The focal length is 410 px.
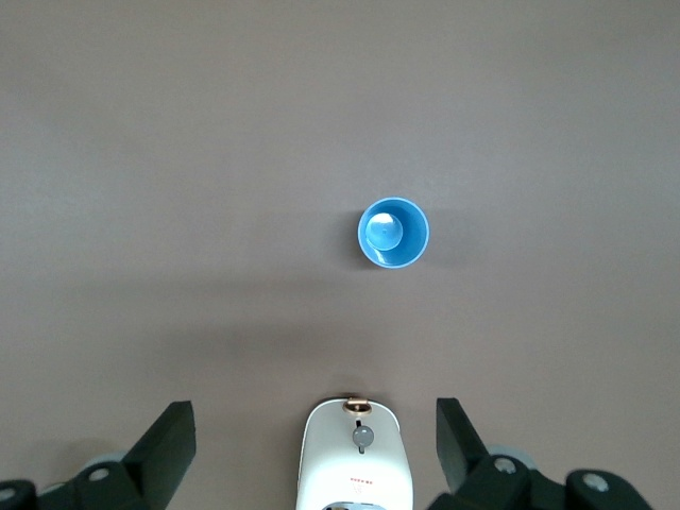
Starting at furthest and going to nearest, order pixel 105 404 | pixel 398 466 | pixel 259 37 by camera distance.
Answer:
pixel 105 404 > pixel 259 37 > pixel 398 466

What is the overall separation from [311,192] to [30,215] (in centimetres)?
40.5

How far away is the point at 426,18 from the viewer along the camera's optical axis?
55.7 centimetres

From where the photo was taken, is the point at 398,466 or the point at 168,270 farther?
the point at 168,270

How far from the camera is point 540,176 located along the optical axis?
1.886 feet

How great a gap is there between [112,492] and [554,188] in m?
0.614

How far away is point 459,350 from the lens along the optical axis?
596mm

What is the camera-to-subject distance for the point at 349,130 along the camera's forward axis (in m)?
0.571

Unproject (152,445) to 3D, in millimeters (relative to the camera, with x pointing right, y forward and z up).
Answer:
(-55, 118, -55)

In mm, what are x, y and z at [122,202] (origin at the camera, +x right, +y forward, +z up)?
(-312, 580, 77)

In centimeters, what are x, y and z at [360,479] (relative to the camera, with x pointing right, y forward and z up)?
(2.0, 44.3, -24.2)

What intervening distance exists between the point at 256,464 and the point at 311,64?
0.586m

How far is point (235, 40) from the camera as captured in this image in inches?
22.07

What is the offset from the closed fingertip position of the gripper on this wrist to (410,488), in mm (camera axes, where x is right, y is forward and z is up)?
(88, 302, -205)

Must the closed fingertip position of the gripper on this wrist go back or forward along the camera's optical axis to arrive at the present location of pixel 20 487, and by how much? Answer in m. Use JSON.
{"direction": "back", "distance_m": 0.065}

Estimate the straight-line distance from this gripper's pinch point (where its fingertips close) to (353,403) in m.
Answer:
0.423

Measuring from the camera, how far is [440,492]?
24.27 inches

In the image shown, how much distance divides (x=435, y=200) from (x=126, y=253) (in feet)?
1.462

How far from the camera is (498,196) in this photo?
22.74 inches

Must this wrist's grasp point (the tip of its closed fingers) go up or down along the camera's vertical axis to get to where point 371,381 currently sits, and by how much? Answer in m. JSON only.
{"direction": "down", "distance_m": 0.123}

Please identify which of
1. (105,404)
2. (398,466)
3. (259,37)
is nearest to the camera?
(398,466)

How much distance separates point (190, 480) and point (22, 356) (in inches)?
12.16

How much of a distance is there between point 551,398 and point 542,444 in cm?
7.2

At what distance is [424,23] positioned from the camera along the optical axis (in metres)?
0.558

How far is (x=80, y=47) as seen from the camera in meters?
0.562

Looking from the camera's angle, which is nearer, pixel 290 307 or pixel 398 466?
pixel 398 466

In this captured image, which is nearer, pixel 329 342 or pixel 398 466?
pixel 398 466
